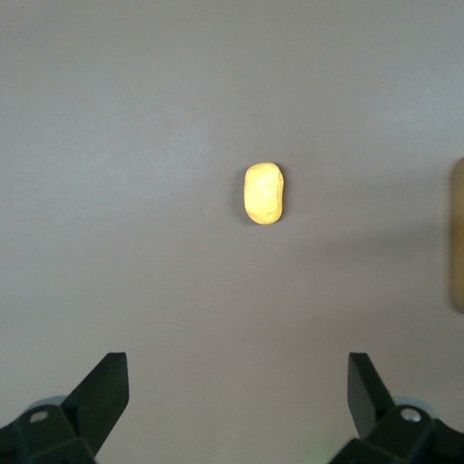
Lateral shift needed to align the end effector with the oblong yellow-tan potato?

1.3 centimeters right

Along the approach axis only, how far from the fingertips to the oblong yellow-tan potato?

About 39.3 centimeters

